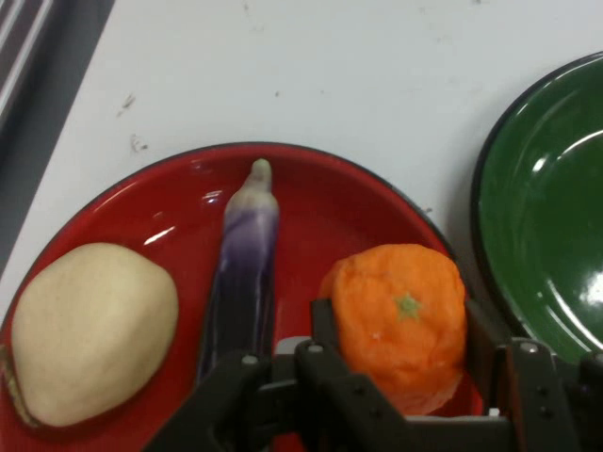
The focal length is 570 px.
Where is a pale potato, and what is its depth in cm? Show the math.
Position in the image: (89, 330)
Endpoints: (43, 425), (131, 250)
Apparent size = sqrt((131 - 43)^2 + (425 - 250)^2) = 196 px
True size: about 9.0 cm
Distance = focal length * true size / apparent size = 570 * 9.0 / 196 = 26.2 cm
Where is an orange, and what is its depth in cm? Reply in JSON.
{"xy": [400, 315], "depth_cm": 16.7}
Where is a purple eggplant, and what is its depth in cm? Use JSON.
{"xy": [244, 274], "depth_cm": 28.8}
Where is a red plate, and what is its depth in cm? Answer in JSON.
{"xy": [310, 203], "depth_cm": 32.4}
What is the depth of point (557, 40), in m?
0.365
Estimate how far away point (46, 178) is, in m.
0.373
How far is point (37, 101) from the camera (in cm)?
41.3
